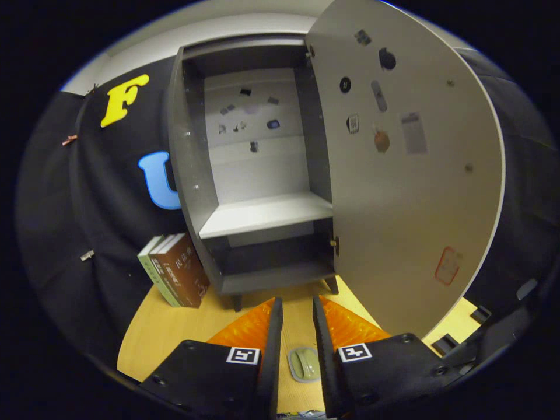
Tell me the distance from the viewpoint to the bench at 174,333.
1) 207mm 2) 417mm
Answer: 2
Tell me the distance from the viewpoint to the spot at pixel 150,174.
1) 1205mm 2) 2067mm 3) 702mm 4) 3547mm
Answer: 3
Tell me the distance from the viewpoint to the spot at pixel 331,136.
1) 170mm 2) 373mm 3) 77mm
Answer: 2
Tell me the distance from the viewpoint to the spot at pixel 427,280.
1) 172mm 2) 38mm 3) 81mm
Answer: 1
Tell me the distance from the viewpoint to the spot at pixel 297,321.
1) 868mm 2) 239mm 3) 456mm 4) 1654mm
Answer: 3
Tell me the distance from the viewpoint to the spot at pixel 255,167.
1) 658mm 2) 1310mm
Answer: 1
